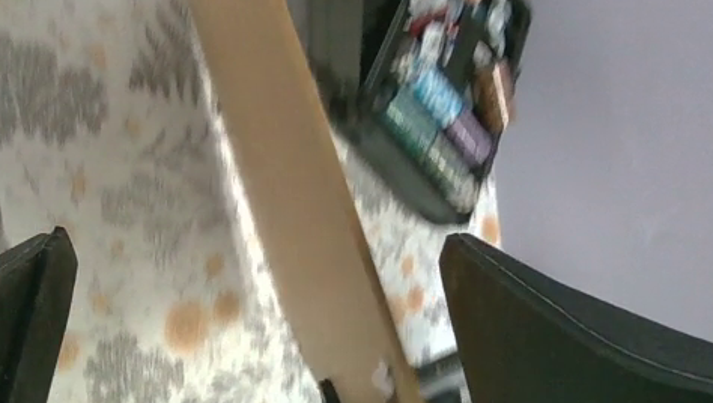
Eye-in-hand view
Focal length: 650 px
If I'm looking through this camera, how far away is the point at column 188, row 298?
It's roughly 50.7 centimeters from the lens.
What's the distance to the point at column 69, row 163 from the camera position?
About 43.1 centimeters from the camera.
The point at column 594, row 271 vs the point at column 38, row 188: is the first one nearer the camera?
no
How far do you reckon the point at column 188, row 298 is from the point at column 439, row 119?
~31.3 centimeters
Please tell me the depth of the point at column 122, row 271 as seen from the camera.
46.2 centimeters from the camera.
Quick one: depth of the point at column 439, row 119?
Approximately 66.7 centimeters.
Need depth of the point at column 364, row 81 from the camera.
It's about 58.9 centimeters away.
